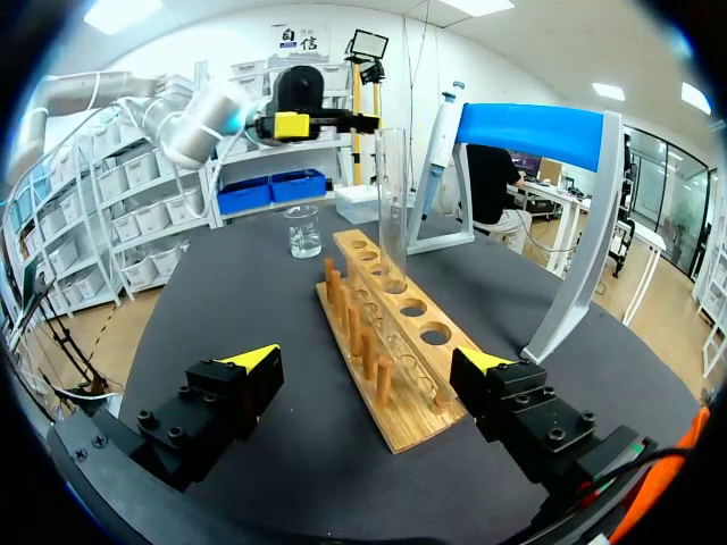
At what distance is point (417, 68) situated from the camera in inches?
78.61

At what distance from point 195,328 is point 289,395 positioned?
0.183 meters

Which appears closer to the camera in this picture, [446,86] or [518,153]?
[518,153]

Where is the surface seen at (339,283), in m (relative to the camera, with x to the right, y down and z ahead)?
(-0.030, 0.019, 0.246)

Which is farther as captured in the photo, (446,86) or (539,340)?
(446,86)

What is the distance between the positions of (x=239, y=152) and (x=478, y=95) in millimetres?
3044

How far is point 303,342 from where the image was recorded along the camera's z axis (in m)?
0.256

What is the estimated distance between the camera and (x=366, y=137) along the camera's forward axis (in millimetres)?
2158

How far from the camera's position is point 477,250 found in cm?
43.7

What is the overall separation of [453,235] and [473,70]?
3.333 m

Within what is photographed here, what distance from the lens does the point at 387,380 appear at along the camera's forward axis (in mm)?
153

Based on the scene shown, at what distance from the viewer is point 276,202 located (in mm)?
1665

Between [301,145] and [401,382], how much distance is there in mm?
1783

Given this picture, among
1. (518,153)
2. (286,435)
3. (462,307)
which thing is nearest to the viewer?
(286,435)

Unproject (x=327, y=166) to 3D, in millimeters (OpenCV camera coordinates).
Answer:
(-401, -979, 2220)

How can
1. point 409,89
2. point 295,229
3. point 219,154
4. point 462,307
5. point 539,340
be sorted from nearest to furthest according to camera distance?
point 539,340 → point 462,307 → point 295,229 → point 219,154 → point 409,89

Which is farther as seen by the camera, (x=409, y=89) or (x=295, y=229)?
(x=409, y=89)

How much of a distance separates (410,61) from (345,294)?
2.901 m

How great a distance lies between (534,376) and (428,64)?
315.9 cm

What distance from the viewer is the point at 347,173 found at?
89.15 inches

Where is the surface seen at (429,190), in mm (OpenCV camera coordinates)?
(94, -114, 345)

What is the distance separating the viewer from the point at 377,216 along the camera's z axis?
0.587 metres

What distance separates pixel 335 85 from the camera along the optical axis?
4.732ft
